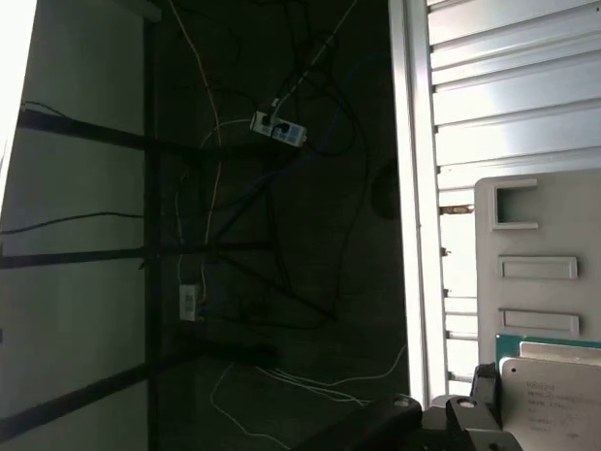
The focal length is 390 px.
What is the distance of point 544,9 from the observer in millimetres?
271

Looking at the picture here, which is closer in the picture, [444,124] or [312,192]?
[444,124]

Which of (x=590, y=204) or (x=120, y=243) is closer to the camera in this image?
(x=590, y=204)

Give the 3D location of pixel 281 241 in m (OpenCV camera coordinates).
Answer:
(-0.061, 0.051, 1.255)

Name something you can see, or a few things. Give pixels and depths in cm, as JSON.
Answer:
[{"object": "grey tray", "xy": [575, 223], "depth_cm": 25.6}, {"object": "cpu", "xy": [561, 391], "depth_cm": 12.0}]

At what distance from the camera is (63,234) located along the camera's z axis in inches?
50.94

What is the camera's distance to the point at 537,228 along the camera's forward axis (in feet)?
0.865

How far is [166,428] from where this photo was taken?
1431 mm

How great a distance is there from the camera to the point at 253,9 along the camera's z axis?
1316mm

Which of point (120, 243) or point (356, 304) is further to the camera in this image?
point (120, 243)

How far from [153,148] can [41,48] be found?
453 mm

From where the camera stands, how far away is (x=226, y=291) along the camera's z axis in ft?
4.376

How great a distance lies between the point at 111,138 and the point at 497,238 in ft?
4.318

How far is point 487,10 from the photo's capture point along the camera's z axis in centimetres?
28.5

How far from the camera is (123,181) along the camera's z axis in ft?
4.938

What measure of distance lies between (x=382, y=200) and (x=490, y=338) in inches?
34.74

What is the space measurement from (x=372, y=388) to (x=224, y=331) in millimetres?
534

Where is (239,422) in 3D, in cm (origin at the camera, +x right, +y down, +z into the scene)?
(-20.9, 68.0, 131.0)
